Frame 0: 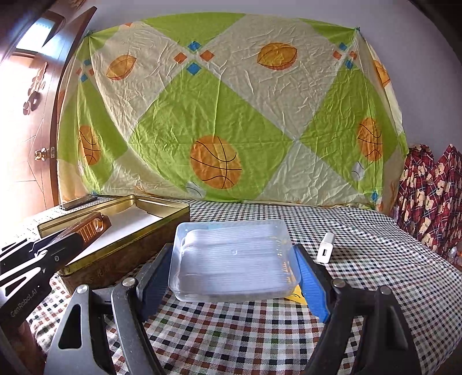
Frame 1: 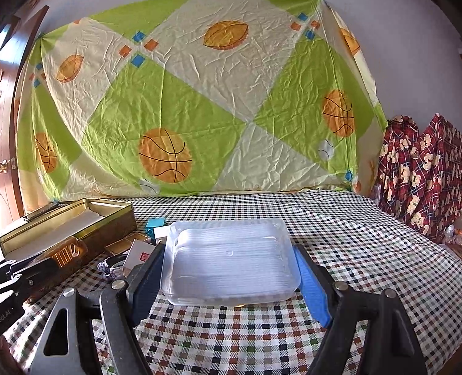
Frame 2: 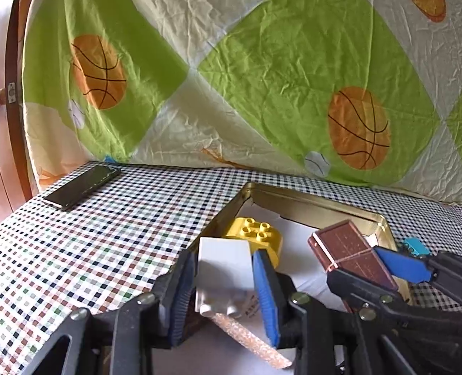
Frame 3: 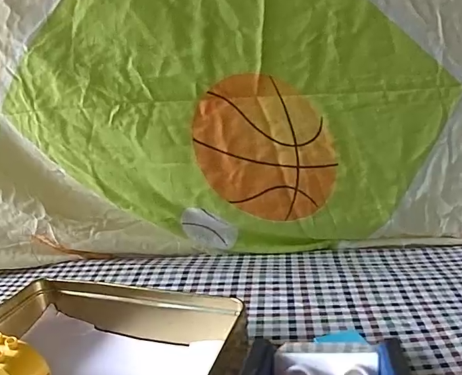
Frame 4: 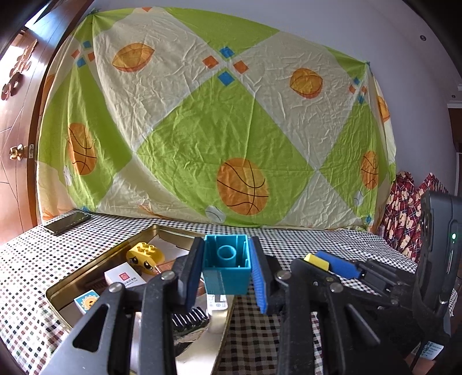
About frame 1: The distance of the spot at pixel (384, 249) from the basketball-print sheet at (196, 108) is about 542 millimetres.
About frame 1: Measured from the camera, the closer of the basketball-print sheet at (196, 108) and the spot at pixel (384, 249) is the spot at pixel (384, 249).
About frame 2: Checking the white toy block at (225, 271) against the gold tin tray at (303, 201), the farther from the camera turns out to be the gold tin tray.
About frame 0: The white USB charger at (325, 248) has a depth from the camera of 248 millimetres.
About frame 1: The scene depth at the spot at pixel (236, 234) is 119 millimetres.
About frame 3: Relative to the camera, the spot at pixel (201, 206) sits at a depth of 448 millimetres.
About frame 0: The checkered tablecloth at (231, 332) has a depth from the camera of 135 millimetres.
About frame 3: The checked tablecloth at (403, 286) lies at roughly 370 millimetres from the camera.
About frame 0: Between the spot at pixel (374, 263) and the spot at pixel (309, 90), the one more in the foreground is the spot at pixel (374, 263).
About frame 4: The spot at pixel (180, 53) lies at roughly 382 millimetres from the camera.
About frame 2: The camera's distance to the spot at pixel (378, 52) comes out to 302 millimetres.
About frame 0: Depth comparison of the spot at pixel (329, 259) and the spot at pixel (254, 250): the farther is the spot at pixel (329, 259).
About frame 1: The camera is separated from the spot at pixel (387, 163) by 536 millimetres.
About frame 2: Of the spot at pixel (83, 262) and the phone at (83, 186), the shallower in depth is the spot at pixel (83, 262).
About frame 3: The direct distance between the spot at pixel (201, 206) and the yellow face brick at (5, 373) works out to 281 millimetres.
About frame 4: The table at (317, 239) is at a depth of 495 millimetres.
